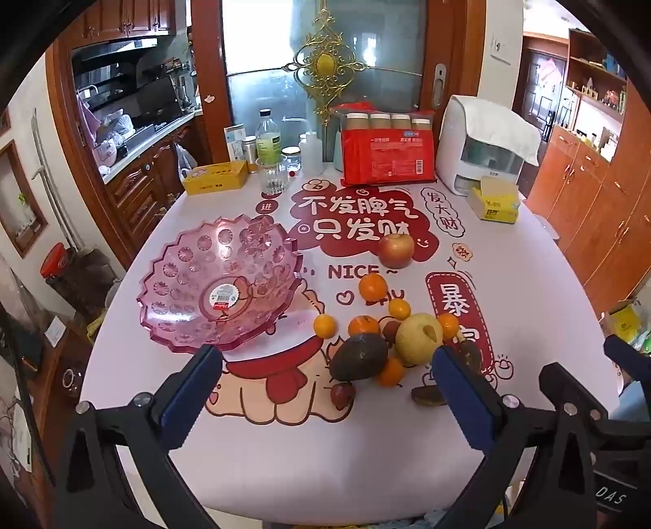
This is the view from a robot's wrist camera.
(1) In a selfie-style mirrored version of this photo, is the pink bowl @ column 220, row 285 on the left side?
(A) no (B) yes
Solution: A
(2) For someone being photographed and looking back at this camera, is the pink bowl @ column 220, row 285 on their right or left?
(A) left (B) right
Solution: B
